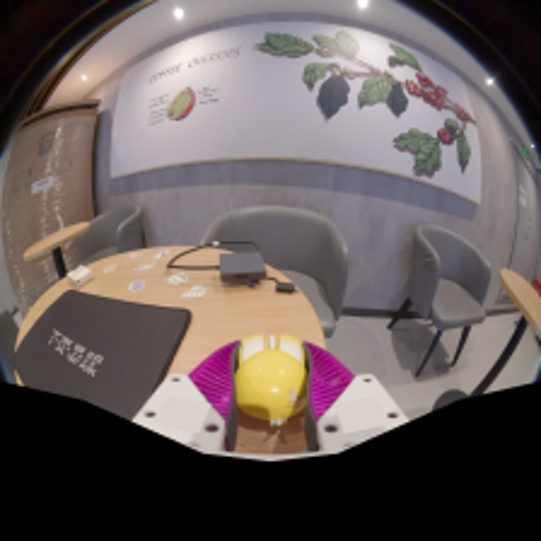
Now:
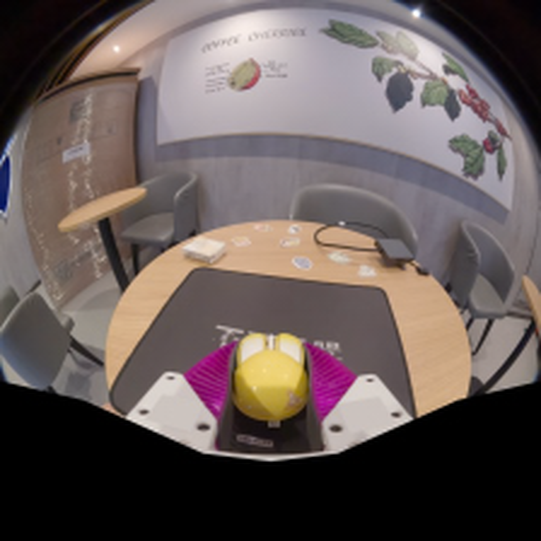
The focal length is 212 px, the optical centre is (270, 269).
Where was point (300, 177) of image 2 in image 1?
[234, 203]
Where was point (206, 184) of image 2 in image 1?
[151, 216]
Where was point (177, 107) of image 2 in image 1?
[126, 141]
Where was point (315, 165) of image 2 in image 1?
[247, 189]
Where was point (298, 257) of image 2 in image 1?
[138, 280]
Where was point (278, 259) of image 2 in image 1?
[122, 283]
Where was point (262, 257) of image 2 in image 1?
[111, 281]
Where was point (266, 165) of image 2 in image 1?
[202, 193]
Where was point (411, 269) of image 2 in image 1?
[270, 286]
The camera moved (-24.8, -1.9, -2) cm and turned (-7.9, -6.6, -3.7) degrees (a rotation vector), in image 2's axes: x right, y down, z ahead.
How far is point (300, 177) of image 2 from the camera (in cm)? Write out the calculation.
Match in image 1: (234, 203)
Lens distortion: too large to triangulate
Depth by eye ≈ 127.4 cm
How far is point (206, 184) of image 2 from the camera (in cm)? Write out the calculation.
Match in image 1: (151, 216)
Lens distortion: too large to triangulate
Depth by eye ≈ 149.6 cm
